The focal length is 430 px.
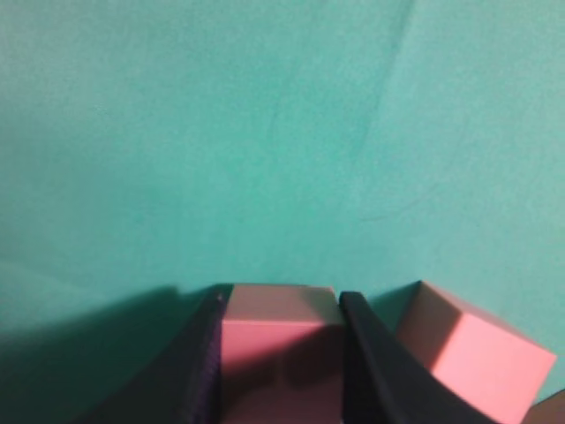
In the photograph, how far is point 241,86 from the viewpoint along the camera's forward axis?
0.137 meters

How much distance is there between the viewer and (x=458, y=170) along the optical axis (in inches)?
5.54

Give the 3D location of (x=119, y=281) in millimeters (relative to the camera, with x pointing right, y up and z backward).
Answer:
(-53, -28, -141)

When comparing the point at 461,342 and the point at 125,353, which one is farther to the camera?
the point at 125,353

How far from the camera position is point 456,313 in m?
0.119

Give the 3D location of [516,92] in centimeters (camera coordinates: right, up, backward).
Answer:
(7.3, 3.3, -13.9)

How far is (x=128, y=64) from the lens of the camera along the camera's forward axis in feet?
0.449

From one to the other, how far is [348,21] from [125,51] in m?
0.070

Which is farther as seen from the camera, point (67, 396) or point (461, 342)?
point (67, 396)

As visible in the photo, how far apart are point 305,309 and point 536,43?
0.110 metres

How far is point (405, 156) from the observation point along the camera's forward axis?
14.0 centimetres

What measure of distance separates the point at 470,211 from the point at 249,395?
89 mm

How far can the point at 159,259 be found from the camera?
140mm

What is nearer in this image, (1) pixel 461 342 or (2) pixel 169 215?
(1) pixel 461 342

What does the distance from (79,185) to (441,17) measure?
0.416 feet

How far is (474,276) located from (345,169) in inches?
2.21

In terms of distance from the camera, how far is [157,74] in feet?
0.451

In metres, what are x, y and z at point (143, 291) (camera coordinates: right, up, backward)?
(-0.046, -0.031, -0.141)

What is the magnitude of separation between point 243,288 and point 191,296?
2.0cm

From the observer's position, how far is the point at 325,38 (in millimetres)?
137

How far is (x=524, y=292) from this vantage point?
146mm
